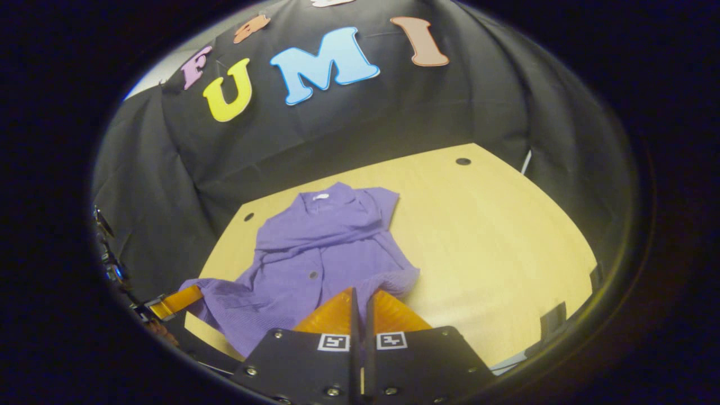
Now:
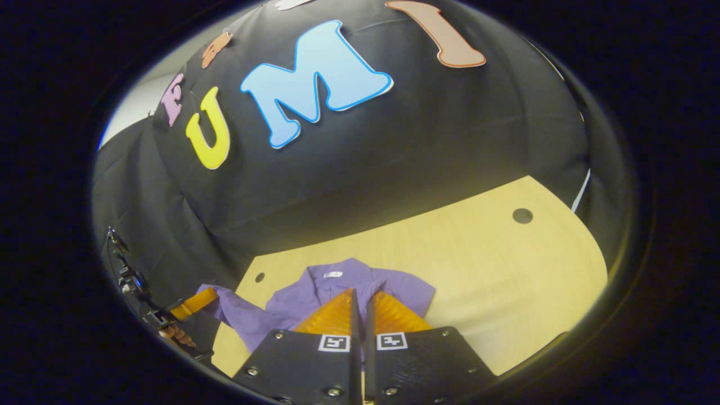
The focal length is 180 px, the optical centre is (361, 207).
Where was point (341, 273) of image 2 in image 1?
[327, 195]
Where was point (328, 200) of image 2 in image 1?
[321, 145]
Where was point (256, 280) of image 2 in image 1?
[245, 219]
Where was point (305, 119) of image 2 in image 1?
[317, 87]
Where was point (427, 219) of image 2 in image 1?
[392, 163]
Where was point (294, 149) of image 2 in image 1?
[304, 106]
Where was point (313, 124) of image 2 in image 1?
[322, 90]
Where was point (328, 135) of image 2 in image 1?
[331, 98]
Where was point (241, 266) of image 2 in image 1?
[222, 219]
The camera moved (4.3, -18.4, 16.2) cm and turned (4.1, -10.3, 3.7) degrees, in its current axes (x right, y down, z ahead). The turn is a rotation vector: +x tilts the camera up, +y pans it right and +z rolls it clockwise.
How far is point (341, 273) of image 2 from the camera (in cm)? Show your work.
Same point in image 1: (327, 195)
Lens distortion: too large to triangulate
Depth by eye ≈ 41.1 cm
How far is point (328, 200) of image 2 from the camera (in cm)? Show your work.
Same point in image 1: (321, 145)
Lens distortion: too large to triangulate
Depth by eye ≈ 48.8 cm
